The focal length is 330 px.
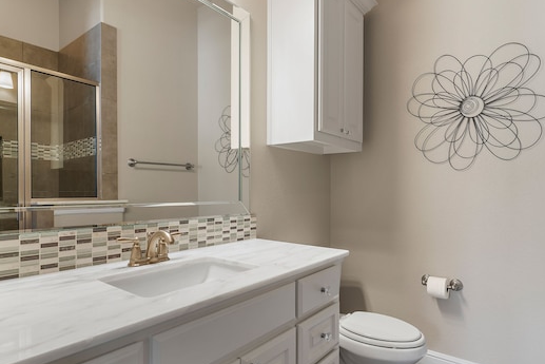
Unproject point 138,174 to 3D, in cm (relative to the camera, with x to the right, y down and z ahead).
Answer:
(-53, -3, 132)

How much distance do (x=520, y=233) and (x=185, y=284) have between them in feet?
5.63

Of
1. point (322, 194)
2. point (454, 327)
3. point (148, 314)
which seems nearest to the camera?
point (148, 314)

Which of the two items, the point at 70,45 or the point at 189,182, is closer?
the point at 70,45

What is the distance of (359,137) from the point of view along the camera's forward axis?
6.84 ft

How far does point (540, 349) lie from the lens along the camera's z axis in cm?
163

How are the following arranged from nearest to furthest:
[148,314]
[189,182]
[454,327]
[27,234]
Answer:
1. [148,314]
2. [27,234]
3. [189,182]
4. [454,327]

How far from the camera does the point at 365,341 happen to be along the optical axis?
1588 mm

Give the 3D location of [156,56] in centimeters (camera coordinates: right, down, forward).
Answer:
(-48, -52, 141)

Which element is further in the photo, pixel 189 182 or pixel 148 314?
pixel 189 182

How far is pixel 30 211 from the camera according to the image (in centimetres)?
102

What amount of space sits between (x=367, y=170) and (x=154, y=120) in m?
1.44

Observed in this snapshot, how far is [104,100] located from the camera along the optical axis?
122cm

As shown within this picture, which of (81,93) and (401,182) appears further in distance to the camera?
(401,182)

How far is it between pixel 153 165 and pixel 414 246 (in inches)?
63.4

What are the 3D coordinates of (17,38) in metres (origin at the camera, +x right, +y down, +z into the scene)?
(-0.77, -0.43, 1.02)

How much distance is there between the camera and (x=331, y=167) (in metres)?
2.43

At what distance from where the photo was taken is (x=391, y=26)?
2.16 meters

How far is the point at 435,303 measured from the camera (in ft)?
6.37

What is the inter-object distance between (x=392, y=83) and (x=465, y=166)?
27.4 inches

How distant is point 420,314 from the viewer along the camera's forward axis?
1994 mm

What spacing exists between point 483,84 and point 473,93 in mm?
60

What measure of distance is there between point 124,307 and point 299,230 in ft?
4.84
